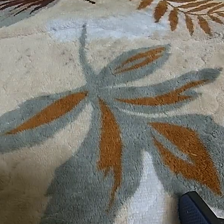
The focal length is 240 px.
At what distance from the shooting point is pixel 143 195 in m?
0.11

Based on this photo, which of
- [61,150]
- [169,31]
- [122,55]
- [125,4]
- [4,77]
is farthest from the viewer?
[125,4]

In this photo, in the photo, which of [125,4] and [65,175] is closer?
[65,175]

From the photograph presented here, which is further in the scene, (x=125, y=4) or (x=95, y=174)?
(x=125, y=4)

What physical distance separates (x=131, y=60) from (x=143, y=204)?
0.334ft

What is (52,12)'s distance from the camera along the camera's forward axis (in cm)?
20.5

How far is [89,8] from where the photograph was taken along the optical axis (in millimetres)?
212

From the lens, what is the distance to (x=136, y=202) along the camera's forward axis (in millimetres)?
104

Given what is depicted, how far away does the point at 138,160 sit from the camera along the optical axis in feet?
0.39

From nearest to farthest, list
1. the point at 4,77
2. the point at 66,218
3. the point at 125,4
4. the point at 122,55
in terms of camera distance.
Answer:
the point at 66,218 → the point at 4,77 → the point at 122,55 → the point at 125,4

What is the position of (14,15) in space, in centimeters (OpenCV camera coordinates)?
(-9.1, -9.5, 20.0)

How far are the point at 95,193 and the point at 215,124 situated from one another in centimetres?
8.4

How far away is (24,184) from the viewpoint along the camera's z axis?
10.4cm

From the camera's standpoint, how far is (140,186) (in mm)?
110

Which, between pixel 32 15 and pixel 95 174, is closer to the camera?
pixel 95 174

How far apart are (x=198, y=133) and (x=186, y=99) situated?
2.6 cm

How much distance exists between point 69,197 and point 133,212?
0.03 m

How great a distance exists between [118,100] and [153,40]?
7.5cm

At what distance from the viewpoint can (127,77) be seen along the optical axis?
15.5 cm

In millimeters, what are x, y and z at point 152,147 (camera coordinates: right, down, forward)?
(22, 19, 124)

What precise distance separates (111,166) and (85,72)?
6.8 centimetres

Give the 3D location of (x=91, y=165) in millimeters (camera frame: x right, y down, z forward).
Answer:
(-10, 26, 115)

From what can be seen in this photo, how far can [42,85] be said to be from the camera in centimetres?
14.5
